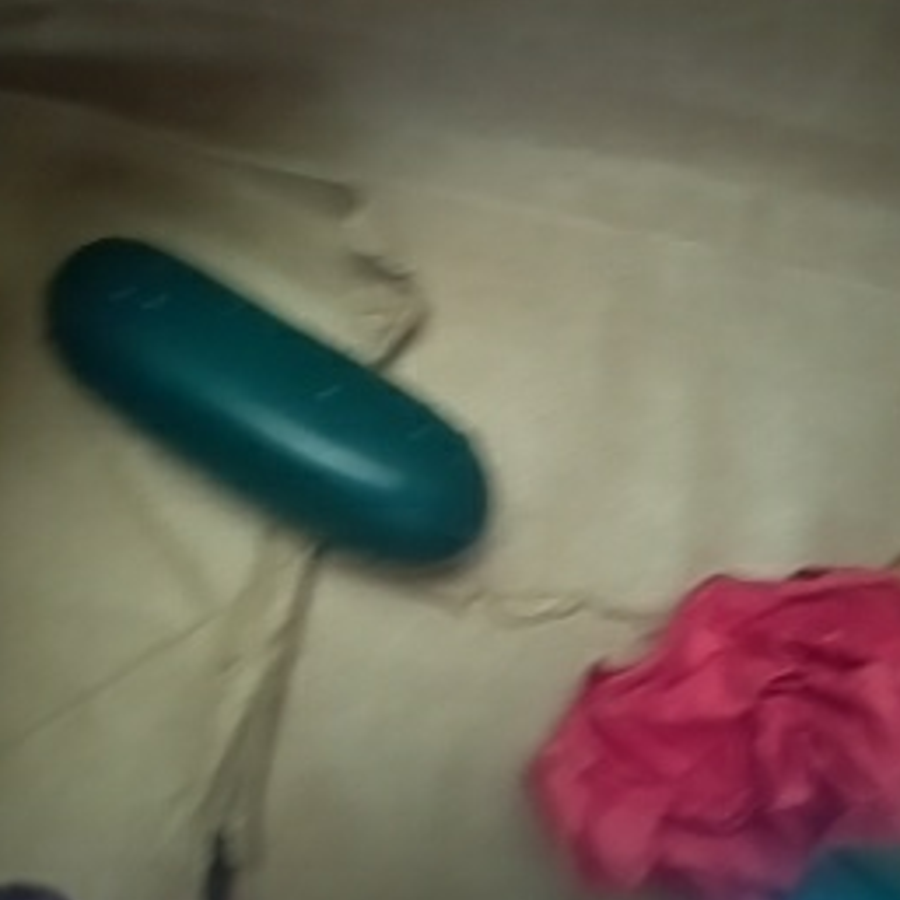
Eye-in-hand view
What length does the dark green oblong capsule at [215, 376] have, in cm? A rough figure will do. Around 7 centimeters.
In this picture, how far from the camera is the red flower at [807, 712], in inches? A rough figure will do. Around 6 inches.
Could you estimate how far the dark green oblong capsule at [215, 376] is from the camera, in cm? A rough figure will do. Around 16 centimeters.
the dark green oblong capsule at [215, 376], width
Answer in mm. Around 25 millimeters.
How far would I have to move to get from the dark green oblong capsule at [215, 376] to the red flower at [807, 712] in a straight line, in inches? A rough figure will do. Around 4 inches.
